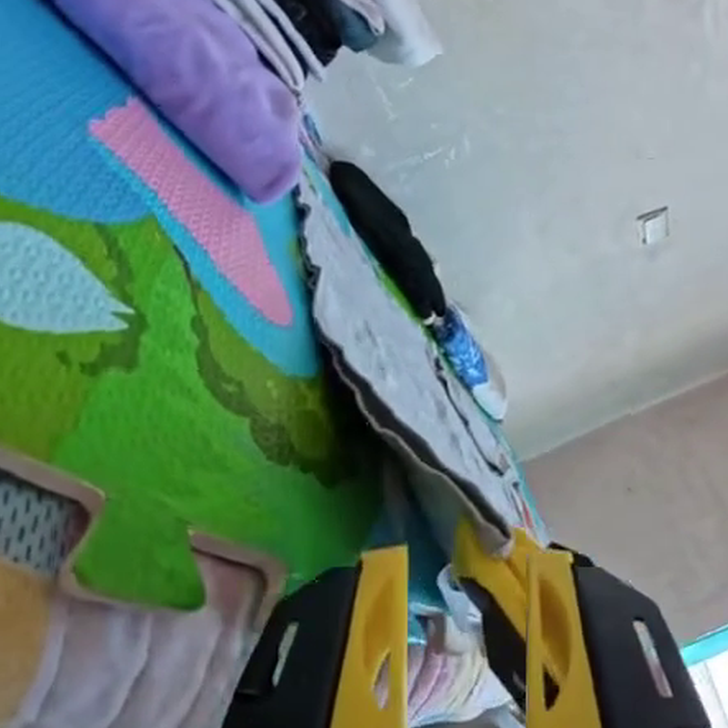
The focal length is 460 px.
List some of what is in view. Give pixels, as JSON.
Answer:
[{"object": "gray t-shirt", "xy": [395, 372]}, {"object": "colourful play mat", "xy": [46, 396]}]

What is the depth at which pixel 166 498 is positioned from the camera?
0.144m

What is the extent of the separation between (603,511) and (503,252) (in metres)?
1.301

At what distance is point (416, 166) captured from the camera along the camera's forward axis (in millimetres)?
1097

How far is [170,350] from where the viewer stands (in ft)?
0.609

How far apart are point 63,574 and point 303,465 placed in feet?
0.435

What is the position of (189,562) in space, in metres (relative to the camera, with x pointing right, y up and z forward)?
(-0.059, -0.059, 0.138)

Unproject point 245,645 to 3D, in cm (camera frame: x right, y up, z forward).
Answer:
(-5.3, -10.6, 16.1)

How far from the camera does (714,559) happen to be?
56.71 inches

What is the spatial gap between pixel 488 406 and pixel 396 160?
65.8 cm

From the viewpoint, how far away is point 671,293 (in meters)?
1.452

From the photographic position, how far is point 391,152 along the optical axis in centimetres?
106.6

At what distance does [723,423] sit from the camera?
1720mm

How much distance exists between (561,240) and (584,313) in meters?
0.340

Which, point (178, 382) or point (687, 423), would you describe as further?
point (687, 423)

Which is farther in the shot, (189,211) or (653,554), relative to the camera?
(653,554)

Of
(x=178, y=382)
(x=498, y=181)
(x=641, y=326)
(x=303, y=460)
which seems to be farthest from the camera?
(x=641, y=326)

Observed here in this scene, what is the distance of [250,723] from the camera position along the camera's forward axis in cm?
6.3
